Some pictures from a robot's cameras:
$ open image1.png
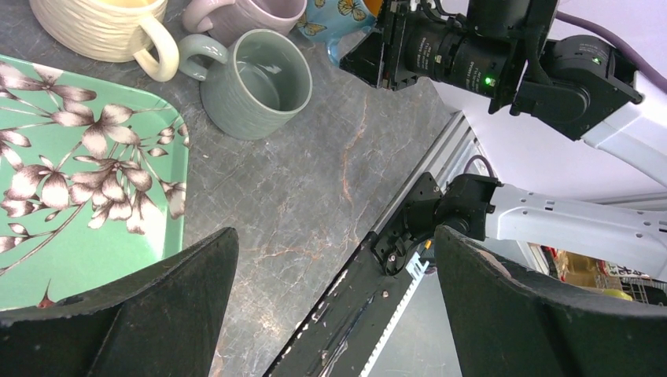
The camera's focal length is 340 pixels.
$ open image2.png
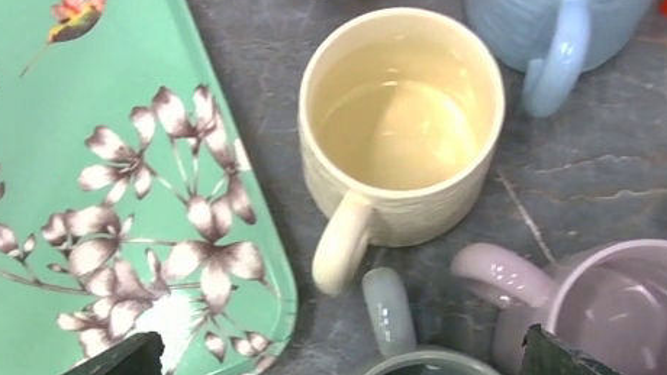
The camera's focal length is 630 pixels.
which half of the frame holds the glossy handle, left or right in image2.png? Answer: right
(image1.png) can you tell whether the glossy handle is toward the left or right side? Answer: left
